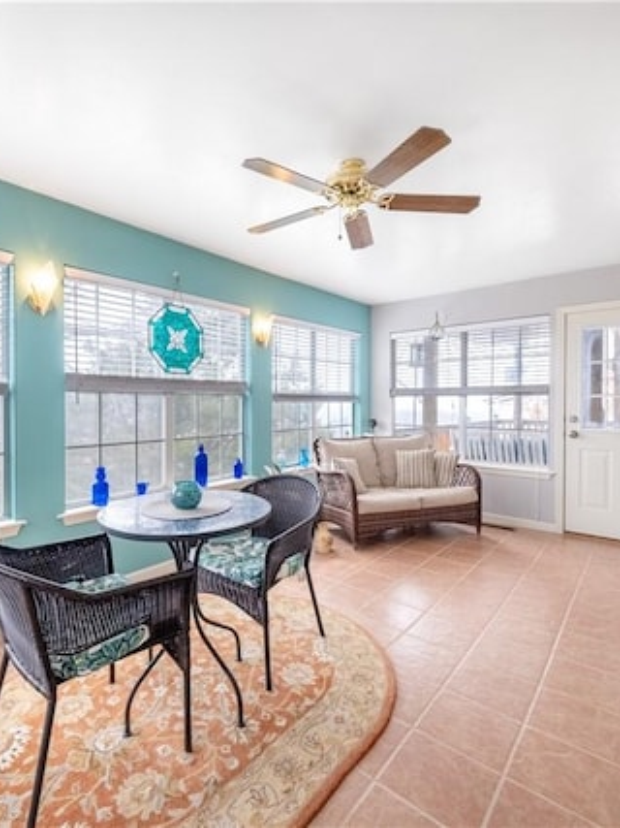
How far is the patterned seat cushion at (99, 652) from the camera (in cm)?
146.6
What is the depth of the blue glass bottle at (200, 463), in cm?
326.2
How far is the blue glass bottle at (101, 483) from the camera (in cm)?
289.1
